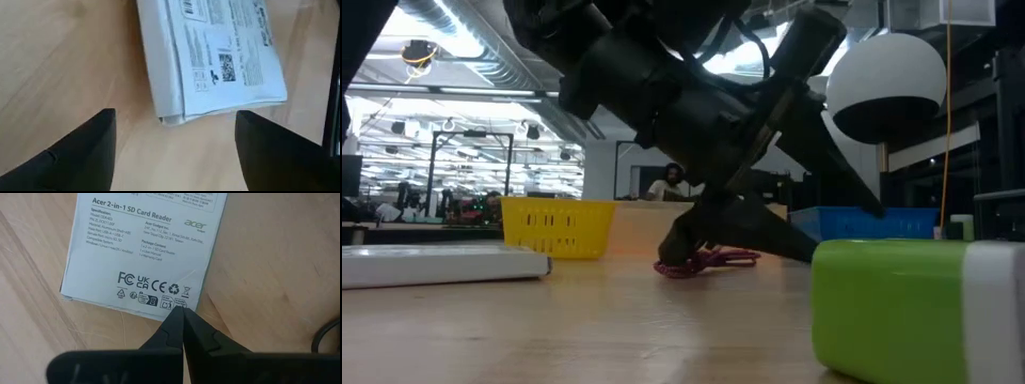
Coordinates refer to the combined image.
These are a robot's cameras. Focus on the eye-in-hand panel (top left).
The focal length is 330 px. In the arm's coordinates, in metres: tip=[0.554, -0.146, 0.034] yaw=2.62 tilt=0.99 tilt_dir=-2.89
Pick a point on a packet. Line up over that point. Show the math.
Packet: at (214, 33)
Going straight down, the gripper lands at: (108, 129)
Gap right in the image ≈ 0.041 m
Gap up in the image ≈ 0.045 m
Image right, in the arm's axes = (cos(yaw), sin(yaw)) = (cos(2.62), sin(2.62)) = (-0.867, 0.498)
Image up, in the arm's axes = (-sin(yaw), cos(yaw)) = (-0.498, -0.867)
Move = gap right × image right + gap up × image up = 0.041 × (-0.867, 0.498) + 0.045 × (-0.498, -0.867) = (-0.058, -0.019) m
Goal = tip + move = (0.554, -0.146) + (-0.058, -0.019) = (0.496, -0.165) m
Distance to move = √((-0.058)² + (-0.019)²) = 0.061 m
Lined up before moving (within 0.02 m)? 0.061 ≥ 0.02, so no
